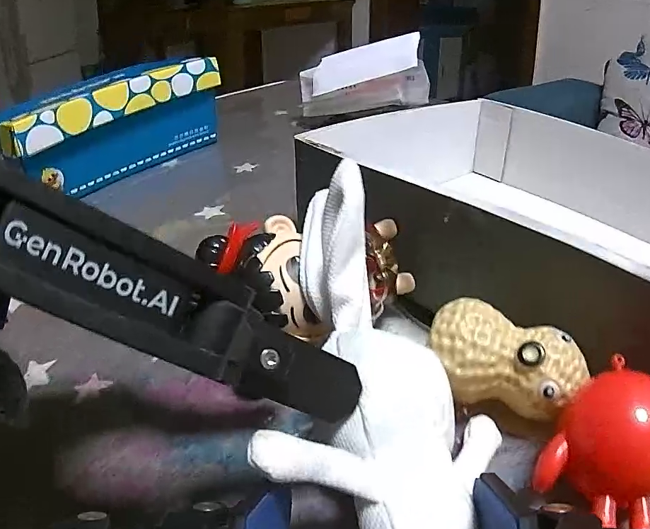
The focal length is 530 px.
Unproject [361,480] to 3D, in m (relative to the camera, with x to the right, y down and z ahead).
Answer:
(0.009, 0.053, 0.122)

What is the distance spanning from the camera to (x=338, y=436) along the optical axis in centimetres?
14.7

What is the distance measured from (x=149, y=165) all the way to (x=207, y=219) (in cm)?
16.7

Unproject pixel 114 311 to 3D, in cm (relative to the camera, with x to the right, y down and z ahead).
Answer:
(-3.7, 0.7, 8.7)

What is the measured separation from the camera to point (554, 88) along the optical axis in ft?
4.911

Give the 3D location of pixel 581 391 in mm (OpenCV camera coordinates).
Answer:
(89, 42, 164)

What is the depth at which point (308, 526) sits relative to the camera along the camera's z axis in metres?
0.164

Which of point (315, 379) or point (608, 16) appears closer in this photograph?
point (315, 379)

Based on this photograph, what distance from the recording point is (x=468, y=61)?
3479mm

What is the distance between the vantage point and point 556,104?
1.350 meters

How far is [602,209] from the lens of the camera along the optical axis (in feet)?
1.146

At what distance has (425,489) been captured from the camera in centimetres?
12.3

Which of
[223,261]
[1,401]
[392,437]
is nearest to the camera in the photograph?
[1,401]

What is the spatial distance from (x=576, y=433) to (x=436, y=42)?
3.385 m

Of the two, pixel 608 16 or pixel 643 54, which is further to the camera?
pixel 608 16

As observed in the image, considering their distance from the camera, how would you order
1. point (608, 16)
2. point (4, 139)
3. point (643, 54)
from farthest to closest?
point (608, 16)
point (643, 54)
point (4, 139)

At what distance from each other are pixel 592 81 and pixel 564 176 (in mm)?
1817

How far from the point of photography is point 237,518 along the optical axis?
0.094 m

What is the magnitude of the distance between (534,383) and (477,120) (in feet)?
0.957

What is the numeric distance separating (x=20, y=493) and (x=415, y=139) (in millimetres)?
336

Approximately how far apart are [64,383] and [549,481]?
22.3cm

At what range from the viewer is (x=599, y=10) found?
1.676 meters

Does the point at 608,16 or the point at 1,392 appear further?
the point at 608,16
